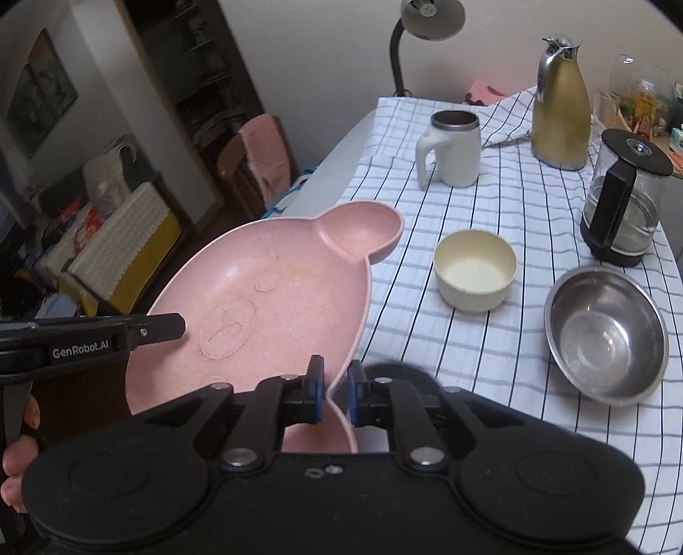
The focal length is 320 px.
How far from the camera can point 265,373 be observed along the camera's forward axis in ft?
0.56

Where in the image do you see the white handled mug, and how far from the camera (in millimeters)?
(452, 149), 496 millimeters

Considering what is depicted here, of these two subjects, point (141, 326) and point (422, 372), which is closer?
point (141, 326)

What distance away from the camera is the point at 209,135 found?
3.06 m

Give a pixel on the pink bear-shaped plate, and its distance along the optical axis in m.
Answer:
[265,299], 0.205 m

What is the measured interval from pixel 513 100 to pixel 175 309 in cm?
90.3

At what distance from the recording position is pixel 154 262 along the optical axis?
5.670 feet

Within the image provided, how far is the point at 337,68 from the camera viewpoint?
928mm

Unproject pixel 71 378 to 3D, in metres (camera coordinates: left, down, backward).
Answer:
(1.844, 0.625, -1.564)

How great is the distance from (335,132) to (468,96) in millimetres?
556

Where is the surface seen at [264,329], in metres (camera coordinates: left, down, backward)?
(0.044, 0.025, -0.191)

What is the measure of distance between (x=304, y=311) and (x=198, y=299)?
0.08m

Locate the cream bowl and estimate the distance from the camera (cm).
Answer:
(474, 270), 43.3 cm

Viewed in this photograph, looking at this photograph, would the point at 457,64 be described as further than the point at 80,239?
No

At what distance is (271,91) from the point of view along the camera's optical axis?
3.557 feet

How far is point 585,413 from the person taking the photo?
26.3cm

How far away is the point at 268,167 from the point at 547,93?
98.7 centimetres

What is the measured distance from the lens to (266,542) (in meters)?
0.04

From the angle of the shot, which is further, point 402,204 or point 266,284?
point 402,204

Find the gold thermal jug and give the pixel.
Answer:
(561,106)

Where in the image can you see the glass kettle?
[623,200]

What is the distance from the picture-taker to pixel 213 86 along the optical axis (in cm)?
274.9

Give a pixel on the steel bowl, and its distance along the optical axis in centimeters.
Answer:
(605, 333), 30.7 centimeters
